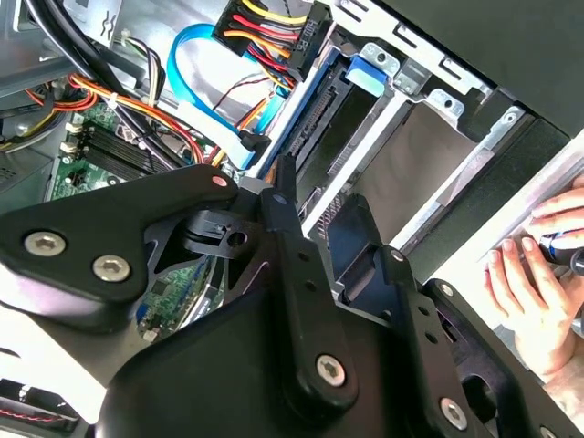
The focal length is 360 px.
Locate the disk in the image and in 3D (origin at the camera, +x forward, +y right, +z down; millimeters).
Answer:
(315, 128), at (168, 11, -41)

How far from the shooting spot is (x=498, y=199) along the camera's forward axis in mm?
160

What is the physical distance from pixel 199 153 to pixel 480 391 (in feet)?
0.71

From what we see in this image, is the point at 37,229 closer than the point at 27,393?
Yes

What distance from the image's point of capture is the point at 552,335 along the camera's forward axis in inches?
15.66

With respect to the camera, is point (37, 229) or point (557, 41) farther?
point (557, 41)

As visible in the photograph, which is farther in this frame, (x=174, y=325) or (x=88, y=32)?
(x=174, y=325)

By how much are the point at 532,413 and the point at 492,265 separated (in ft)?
1.11

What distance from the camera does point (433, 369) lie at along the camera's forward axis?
76 mm

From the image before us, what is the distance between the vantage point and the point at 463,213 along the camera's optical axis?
0.539 feet

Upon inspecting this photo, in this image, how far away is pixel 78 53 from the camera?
200mm

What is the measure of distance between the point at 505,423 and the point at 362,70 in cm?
12.5

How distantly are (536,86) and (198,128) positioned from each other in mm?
129

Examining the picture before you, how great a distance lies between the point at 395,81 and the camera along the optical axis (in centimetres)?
15.3

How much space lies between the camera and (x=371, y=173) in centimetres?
31.4

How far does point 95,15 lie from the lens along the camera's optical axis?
0.23 m

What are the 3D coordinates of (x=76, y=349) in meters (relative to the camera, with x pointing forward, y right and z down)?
(0.061, -0.037, 0.023)

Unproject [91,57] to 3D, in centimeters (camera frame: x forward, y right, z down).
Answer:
(20.5, -11.5, -9.1)
